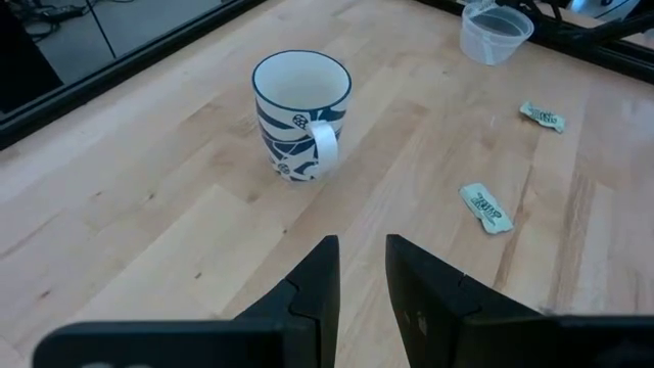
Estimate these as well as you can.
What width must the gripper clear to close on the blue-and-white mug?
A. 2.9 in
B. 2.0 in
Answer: A
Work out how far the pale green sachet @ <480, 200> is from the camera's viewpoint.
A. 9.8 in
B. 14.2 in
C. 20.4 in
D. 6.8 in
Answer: B
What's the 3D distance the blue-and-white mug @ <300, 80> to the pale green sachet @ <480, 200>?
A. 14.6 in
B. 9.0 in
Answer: B
